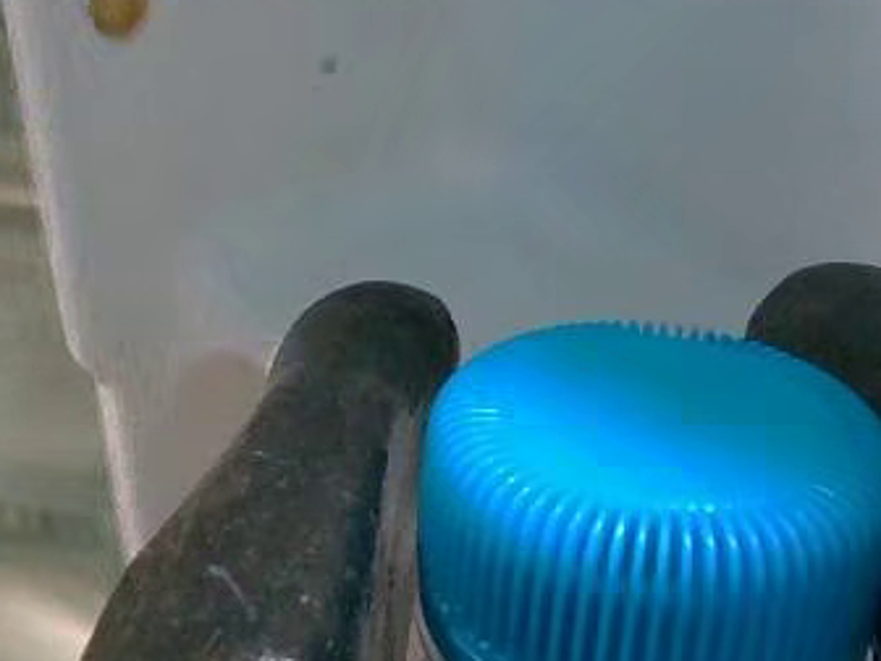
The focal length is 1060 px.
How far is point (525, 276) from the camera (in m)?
0.185
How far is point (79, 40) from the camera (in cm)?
14.7
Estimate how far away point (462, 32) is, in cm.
18.4
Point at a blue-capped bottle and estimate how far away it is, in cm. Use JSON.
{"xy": [662, 510], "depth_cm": 5.9}
